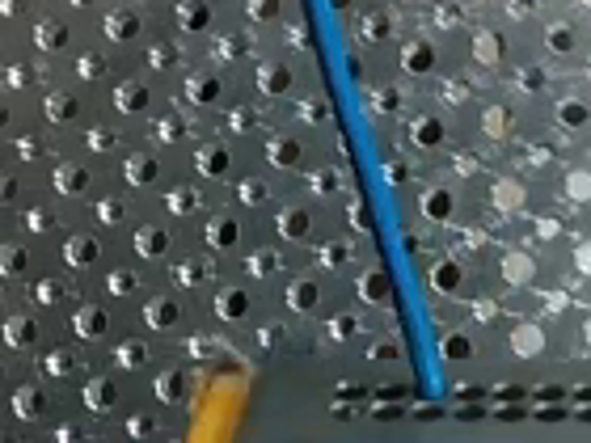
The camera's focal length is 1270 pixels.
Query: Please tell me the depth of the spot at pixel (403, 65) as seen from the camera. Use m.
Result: 0.363 m from the camera.
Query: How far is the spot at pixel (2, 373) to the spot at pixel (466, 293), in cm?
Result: It comes to 13.4 cm.
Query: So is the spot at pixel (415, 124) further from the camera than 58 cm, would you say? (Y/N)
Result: N.
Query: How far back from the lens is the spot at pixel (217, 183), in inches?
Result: The depth is 14.5 in.
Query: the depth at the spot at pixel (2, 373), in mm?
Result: Its depth is about 375 mm.
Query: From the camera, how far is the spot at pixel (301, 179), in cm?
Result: Approximately 36.5 cm.
